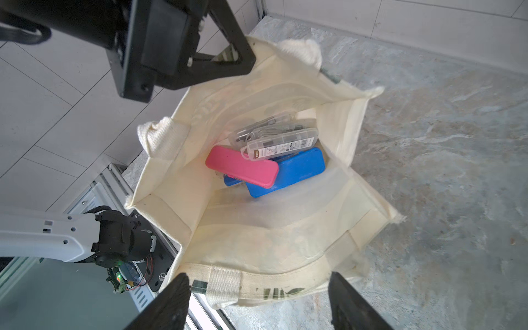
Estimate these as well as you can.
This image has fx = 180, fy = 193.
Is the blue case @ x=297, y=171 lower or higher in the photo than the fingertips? Higher
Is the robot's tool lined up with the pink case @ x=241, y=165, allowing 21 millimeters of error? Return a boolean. False
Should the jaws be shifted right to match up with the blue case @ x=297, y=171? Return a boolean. True
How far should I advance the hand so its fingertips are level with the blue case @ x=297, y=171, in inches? Around 7.6 inches
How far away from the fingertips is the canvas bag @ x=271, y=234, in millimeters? Around 182 millimeters
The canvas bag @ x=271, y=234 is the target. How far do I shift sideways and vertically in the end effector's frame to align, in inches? 0.8 inches right, 4.3 inches down
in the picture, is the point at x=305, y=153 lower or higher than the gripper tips Higher
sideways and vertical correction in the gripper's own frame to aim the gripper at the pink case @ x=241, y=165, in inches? 1.0 inches left, 1.0 inches down
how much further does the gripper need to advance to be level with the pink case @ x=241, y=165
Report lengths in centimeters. Around 18.9 centimeters
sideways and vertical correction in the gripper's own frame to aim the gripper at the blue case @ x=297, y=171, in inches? 2.4 inches right, 1.5 inches down
